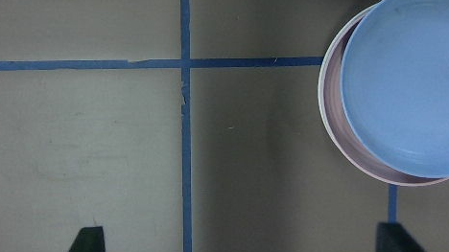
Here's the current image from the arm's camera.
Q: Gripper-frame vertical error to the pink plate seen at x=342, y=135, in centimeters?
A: The up/down move of the end effector in its own frame that lines it up with the pink plate seen at x=342, y=135 is 4.7 cm down.
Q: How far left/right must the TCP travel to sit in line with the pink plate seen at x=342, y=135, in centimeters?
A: Roughly 14.0 cm right for the pink plate seen at x=342, y=135.
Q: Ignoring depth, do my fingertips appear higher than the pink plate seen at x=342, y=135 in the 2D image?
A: No.
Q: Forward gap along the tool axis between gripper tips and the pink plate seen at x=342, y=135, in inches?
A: About 13.1 in, forward only.
